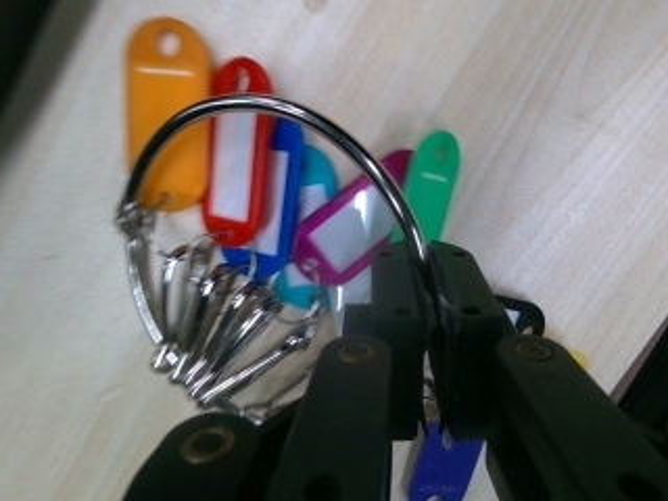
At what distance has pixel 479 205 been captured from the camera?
13.4cm

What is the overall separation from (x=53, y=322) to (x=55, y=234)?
0.084 feet

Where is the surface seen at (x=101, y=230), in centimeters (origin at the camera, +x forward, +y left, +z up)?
(12.9, 6.3, 0.5)

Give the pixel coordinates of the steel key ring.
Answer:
[280, 107]

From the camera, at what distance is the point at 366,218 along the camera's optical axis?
0.392 feet

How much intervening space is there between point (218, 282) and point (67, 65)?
66 millimetres

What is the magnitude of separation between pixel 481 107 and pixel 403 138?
0.024m

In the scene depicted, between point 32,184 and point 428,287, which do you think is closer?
point 428,287

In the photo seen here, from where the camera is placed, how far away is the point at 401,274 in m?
0.095

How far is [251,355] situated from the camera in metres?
0.141

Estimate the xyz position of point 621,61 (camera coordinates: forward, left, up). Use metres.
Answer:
(0.125, -0.085, 0.056)

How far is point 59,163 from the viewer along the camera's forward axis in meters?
0.124

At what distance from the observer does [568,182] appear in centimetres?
13.3

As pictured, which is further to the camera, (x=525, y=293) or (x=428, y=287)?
(x=525, y=293)

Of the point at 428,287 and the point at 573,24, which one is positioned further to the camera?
the point at 573,24

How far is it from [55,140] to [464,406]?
0.388 feet

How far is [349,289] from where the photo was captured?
4.80 inches

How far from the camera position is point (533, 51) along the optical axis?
12.3 centimetres
